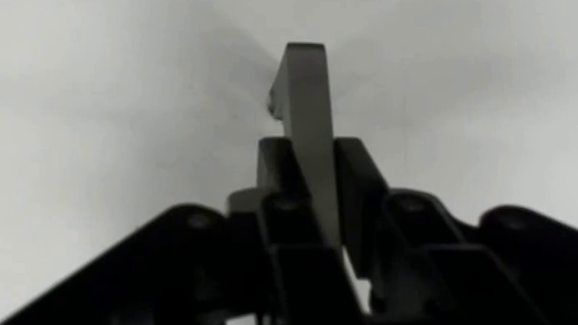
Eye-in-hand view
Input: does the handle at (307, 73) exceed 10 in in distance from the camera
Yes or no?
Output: No.
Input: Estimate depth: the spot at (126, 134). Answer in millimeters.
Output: About 192 mm.
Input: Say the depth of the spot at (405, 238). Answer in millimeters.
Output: About 123 mm.
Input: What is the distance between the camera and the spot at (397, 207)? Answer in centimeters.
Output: About 13.3 cm.
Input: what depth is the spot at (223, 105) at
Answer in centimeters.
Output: About 20.0 cm.
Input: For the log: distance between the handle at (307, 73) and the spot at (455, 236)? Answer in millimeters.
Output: About 72 mm.
